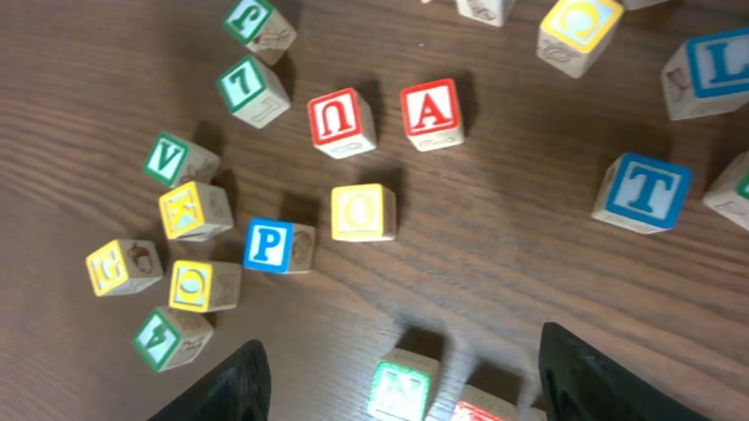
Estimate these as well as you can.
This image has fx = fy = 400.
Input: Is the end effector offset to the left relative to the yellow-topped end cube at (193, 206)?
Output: No.
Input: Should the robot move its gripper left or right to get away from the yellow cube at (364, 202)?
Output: Right.
